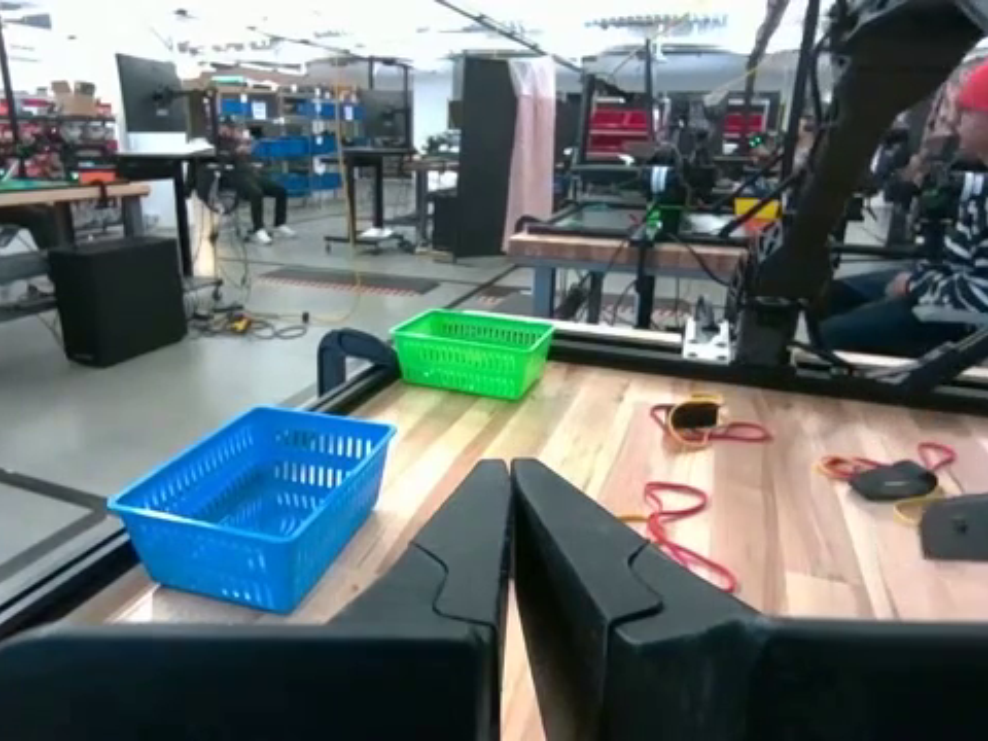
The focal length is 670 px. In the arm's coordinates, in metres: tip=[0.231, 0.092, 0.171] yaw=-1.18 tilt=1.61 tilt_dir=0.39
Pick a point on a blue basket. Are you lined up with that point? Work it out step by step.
Blue basket: pixel (245, 552)
Going straight down, the gripper lands: below the image
Error right in the image ≈ -0.116 m
Error up in the image ≈ 0.193 m
Image right, in the arm's axes = (cos(yaw), sin(yaw)) = (cos(-1.18), sin(-1.18)) = (0.381, -0.925)
Image up, in the arm's axes = (-sin(yaw), cos(yaw)) = (0.925, 0.381)
Move = error right × image right + error up × image up = -0.116 × (0.381, -0.925) + 0.193 × (0.925, 0.381) = (0.134, 0.181) m
Target = tip + move = (0.231, 0.092) + (0.134, 0.181) = (0.365, 0.273) m
Length of the move = √(0.134² + 0.181²) = 0.225 m
Lined up (within 0.02 m)? 0.225 ≥ 0.02, so no
